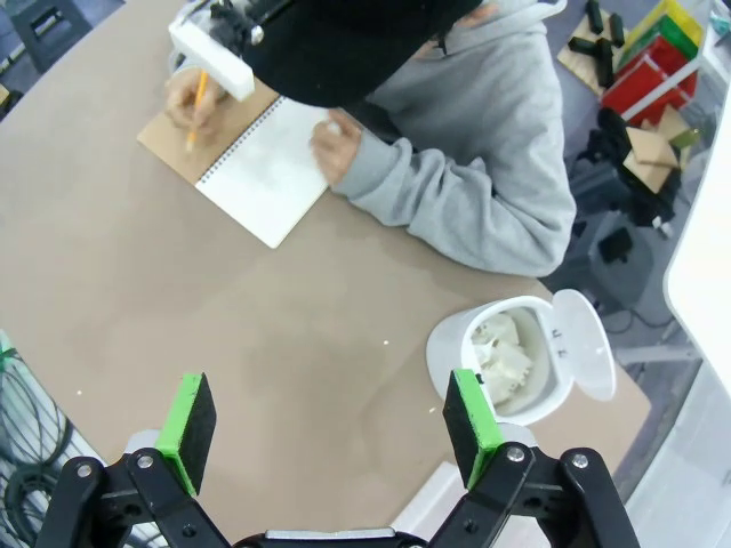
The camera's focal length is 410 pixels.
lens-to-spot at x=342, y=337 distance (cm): 52.3
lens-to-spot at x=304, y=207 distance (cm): 54.1
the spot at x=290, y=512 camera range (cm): 47.8
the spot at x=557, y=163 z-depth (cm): 48.1
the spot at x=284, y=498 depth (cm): 48.1
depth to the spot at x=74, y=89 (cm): 52.3
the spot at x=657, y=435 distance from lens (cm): 149.2
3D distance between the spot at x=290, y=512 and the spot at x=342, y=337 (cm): 24.3
